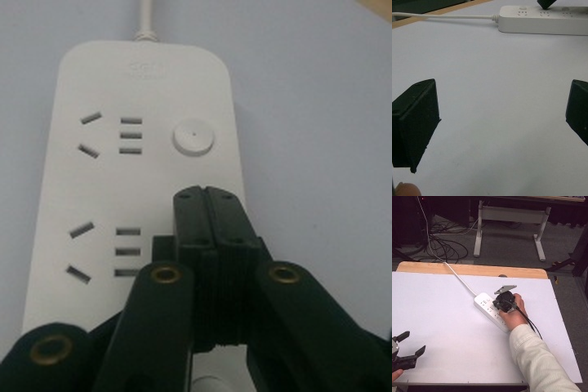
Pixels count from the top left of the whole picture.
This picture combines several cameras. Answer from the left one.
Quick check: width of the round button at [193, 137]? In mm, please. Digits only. 14
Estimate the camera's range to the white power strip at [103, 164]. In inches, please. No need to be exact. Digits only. 5
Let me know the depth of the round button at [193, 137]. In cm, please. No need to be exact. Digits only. 13
